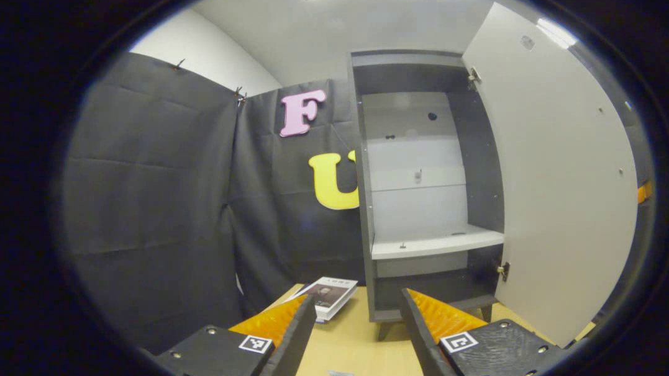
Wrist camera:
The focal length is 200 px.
<question>Given 200 cm, is the spot at (461, 216) nearer the camera than that?</question>
<answer>Yes</answer>
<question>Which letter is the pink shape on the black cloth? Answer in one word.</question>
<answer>F</answer>
<question>how far away is the spot at (328, 295) from the camera in this shot
Give it in cm. Tell me briefly.</question>
<answer>The scene depth at the spot at (328, 295) is 66.9 cm.</answer>
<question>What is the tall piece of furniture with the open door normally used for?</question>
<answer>Storing things</answer>
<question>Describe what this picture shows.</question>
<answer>A wide-angle view past two gripper fingers with orange pads shows an open, empty grey and white cabinet on a light wooden surface, with a black cloth behind it bearing a pink letter and a yellow letter.</answer>
<question>How far is the grey cabinet at (419, 178) from where the picture was taken in cm? Answer in a sentence.</question>
<answer>The camera sees the grey cabinet at (419, 178) at a depth of 75.9 cm.</answer>
